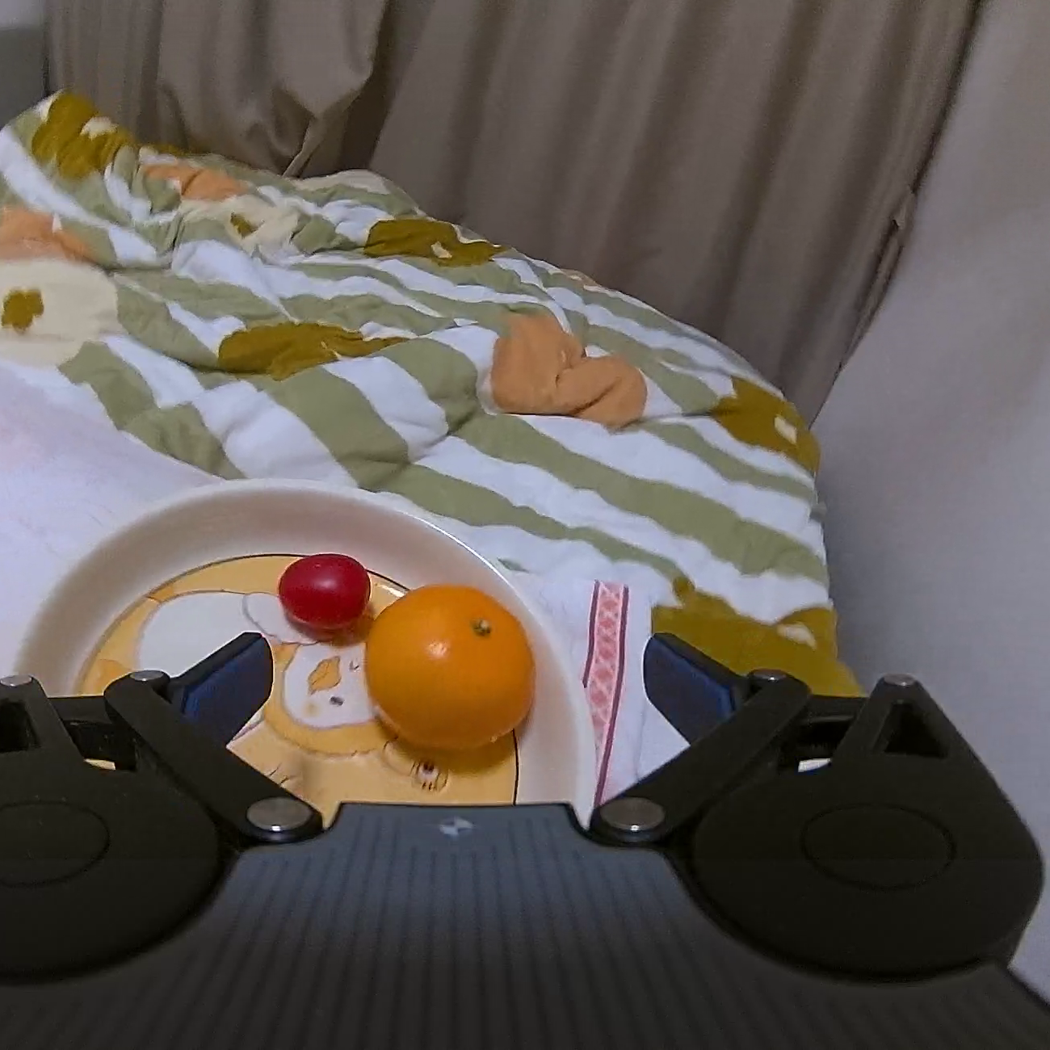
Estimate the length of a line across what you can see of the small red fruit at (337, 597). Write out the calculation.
Actual size ≈ 3.6 cm
Edge pixels: (278, 597), (370, 597)
Size in the image = 370 - 278 = 92 px
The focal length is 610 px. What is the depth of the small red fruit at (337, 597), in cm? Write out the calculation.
Depth = focal length · actual size / size in the image = 610 · 3.6 / 92 = 23.9 cm
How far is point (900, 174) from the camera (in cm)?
77.1
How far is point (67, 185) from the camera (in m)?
0.789
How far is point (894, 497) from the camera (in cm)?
73.0
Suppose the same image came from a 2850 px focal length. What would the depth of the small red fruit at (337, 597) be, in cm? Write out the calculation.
Depth = focal length · actual size / size in the image = 2850 · 3.6 / 92 = 111.5 cm
